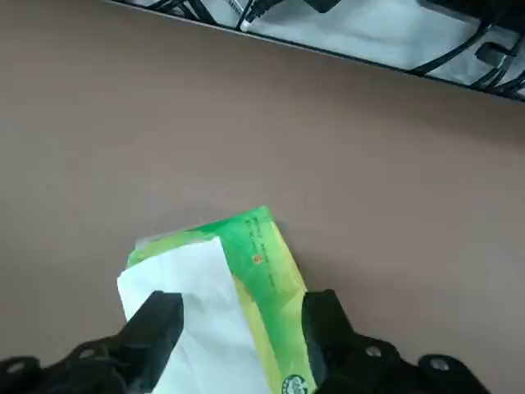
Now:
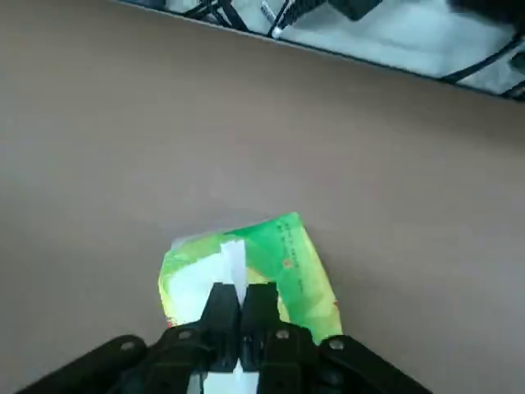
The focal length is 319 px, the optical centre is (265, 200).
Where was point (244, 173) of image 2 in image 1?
[214, 169]
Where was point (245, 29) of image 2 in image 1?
[213, 23]
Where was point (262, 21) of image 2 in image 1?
[230, 15]
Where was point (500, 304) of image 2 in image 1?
[474, 293]
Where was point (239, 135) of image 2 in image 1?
[208, 130]
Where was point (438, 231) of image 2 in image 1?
[411, 221]
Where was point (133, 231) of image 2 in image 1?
[99, 232]
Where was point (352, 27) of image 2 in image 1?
[320, 19]
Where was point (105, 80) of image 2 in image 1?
[67, 76]
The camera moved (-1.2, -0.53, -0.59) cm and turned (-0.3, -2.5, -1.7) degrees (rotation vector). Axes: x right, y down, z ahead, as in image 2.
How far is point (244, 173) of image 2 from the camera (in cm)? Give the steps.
Match in image 1: (214, 169)
Lens distortion: small
Corrected for the turn = (214, 169) rotated by (0.3, 2.5, 1.7) degrees = (229, 166)
Parallax in x = 229 - 244 = -15 px
Pixels from centre = 229 - 265 = -36 px
Depth = (focal length * move right - pixels from centre * move ahead) / parallax = (319 * (-1.2) - (-36) * (-0.59)) / (-15) = (-382.8 - 21.24) / (-15) = -404.04 / (-15) = 26.9 cm
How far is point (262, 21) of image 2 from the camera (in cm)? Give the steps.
Match in image 1: (230, 15)
Lens distortion: small
Corrected for the turn = (230, 15) rotated by (0.3, 2.5, 1.7) degrees = (249, 13)
Parallax in x = 249 - 262 = -13 px
Pixels from centre = 249 - 265 = -16 px
Depth = (focal length * move right - pixels from centre * move ahead) / parallax = (319 * (-1.2) - (-16) * (-0.59)) / (-13) = (-382.8 - 9.44) / (-13) = -392.24 / (-13) = 30.2 cm
